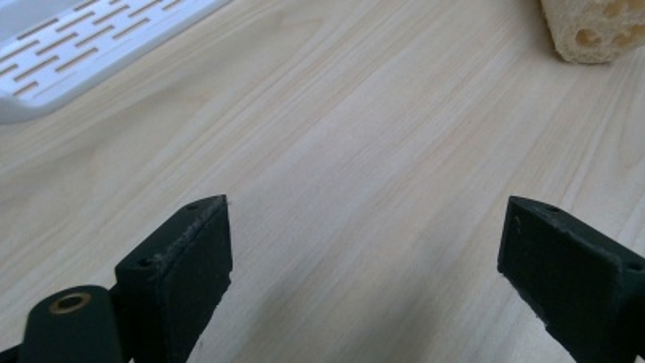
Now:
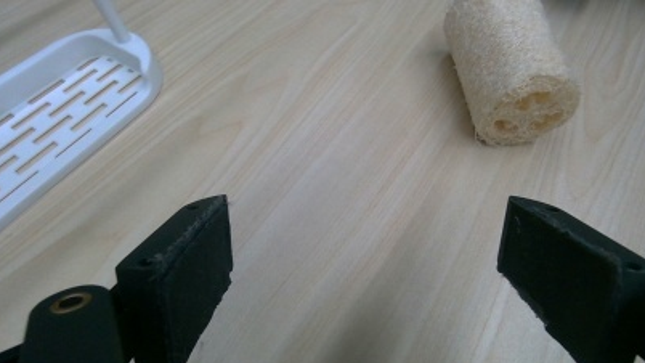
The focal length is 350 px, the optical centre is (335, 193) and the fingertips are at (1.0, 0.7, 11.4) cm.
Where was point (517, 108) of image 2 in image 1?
[606, 13]
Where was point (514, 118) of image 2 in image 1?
[599, 27]
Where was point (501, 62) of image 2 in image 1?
out of view
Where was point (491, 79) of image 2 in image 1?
out of view
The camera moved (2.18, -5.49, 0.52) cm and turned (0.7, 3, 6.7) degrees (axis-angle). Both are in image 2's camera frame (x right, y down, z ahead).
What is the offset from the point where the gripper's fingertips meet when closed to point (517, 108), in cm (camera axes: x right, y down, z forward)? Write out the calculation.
Match in image 1: (606, 13)
Lens distortion: small
With the camera's turn undone = (606, 13) rotated by (-0.7, -3, -6.7) degrees = (555, -3)
Parallax in y = -3 - 108 = -111 px
Pixels from centre = -3 - 193 = -196 px
Depth = (focal length * move down - pixels from centre * move ahead) / parallax = (350 * (-5.49) - (-196) * 0.52) / (-111) = (-1921.5 - (-101.92)) / (-111) = -1819.58 / (-111) = 16.4 cm
Right of the camera = (x - centre x) * depth / focal length = (517 - 335) * 16.4 / 350 = 8.5 cm
Down from the camera = (y - centre y) * depth / focal length = (108 - 193) * 16.4 / 350 = -4.0 cm
Offset = (right, down, depth) - fingertips = (8.5, -4.0, 16.4) - (1.0, 0.7, 11.4) = (7.5, -4.7, 5.0) cm
Between the fingers? no
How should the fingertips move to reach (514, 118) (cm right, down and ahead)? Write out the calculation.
Match in image 1: (599, 27)
Lens distortion: small
With the camera's turn undone = (599, 27) rotated by (-0.7, -3, -6.7) degrees = (550, 11)
Parallax in y = 11 - 118 = -107 px
Pixels from centre = 11 - 193 = -182 px
Depth = (focal length * move down - pixels from centre * move ahead) / parallax = (350 * (-5.49) - (-182) * 0.52) / (-107) = (-1921.5 - (-94.64)) / (-107) = -1826.86 / (-107) = 17.1 cm
Right of the camera = (x - centre x) * depth / focal length = (514 - 335) * 17.1 / 350 = 8.7 cm
Down from the camera = (y - centre y) * depth / focal length = (118 - 193) * 17.1 / 350 = -3.7 cm
Offset = (right, down, depth) - fingertips = (8.7, -3.7, 17.1) - (1.0, 0.7, 11.4) = (7.7, -4.4, 5.7) cm
Between the fingers? no
